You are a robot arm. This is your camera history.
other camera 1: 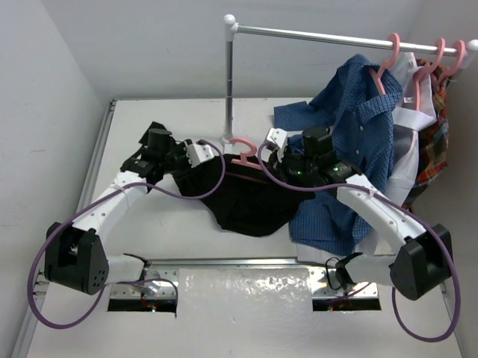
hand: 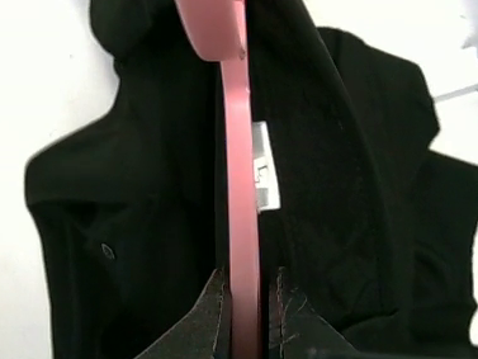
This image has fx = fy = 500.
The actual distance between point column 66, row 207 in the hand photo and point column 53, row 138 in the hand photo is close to 8.0cm.
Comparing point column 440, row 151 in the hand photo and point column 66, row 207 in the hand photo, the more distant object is point column 440, row 151 in the hand photo.
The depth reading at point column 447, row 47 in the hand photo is 40.3cm.
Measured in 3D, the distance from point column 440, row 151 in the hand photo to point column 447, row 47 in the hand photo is 9.1cm.
